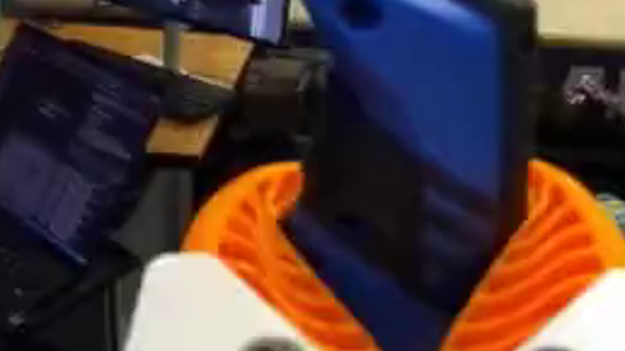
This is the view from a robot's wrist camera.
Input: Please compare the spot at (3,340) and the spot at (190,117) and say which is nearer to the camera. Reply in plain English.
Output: The spot at (3,340).
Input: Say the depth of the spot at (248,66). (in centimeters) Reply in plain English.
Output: Close to 196 cm.
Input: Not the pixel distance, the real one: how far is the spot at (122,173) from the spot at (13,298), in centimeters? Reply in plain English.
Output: ~17 cm
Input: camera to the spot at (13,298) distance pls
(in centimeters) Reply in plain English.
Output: 94 cm, roughly.
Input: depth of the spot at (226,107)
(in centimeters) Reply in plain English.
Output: I'd say 170 cm.
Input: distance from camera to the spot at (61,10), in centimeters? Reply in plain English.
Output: 225 cm or so.
